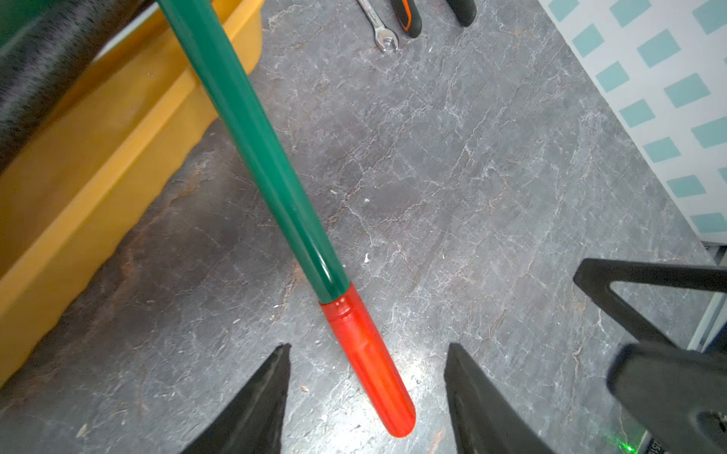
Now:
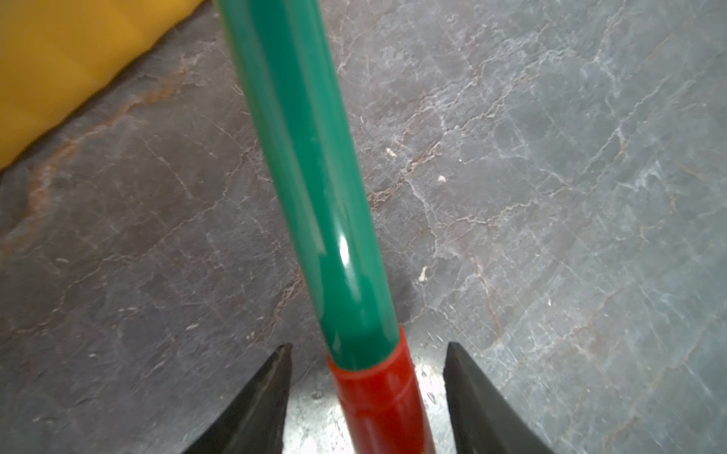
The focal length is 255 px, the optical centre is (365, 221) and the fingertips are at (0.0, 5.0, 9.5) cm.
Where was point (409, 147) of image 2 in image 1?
[344, 186]
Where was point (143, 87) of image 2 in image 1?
[176, 188]
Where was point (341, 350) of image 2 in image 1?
[324, 294]
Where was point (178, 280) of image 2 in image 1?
[222, 296]
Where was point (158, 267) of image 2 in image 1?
[209, 291]
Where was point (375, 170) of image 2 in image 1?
[326, 204]
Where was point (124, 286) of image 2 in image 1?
[191, 307]
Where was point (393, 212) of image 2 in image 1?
[342, 226]
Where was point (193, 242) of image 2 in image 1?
[227, 272]
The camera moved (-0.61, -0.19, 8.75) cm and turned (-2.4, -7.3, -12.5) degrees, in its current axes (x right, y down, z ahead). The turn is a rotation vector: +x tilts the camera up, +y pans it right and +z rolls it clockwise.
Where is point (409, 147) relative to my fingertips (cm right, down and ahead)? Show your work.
Match in image 1: (344, 186)
Lens distortion: small
With the camera's turn undone = (344, 186) rotated by (2.4, 7.3, 12.5) degrees = (386, 175)
Parallax in y = 175 − 147 = 28 px
Pixels from centre = 175 − 221 = -46 px
Depth = (focal length × move down − pixels from centre × move ahead) ÷ parallax = (255 × (-0.19) − (-46) × 8.75) ÷ 28 = (-48.45 − (-402.5)) ÷ 28 = 354.05 ÷ 28 = 12.6 cm
Right of the camera ≈ 2.2 cm
Down from the camera ≈ -3.4 cm
From the fingertips = (right, down, depth) − fingertips = (2.2, -3.4, 12.6) − (0.0, 5.0, 9.5) = (2.2, -8.4, 3.1) cm
Between the fingers? no
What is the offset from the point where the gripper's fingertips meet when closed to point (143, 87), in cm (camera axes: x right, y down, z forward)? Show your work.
Match in image 1: (176, 188)
Lens distortion: small
With the camera's turn undone = (176, 188) rotated by (2.4, 7.3, 12.5) degrees = (232, 146)
Parallax in x = 232 − 143 = 89 px
Pixels from centre = 232 − 365 = -133 px
Depth = (focal length × move right − pixels from centre × move ahead) ÷ parallax = (255 × (-0.61) − (-133) × 8.75) ÷ 89 = (-155.55 − (-1163.75)) ÷ 89 = 1008.2 ÷ 89 = 11.3 cm
Right of the camera ≈ -9.9 cm
Down from the camera ≈ -5.7 cm
From the fingertips = (right, down, depth) − fingertips = (-9.9, -5.7, 11.3) − (0.0, 5.0, 9.5) = (-9.9, -10.7, 1.8) cm
Between the fingers? no
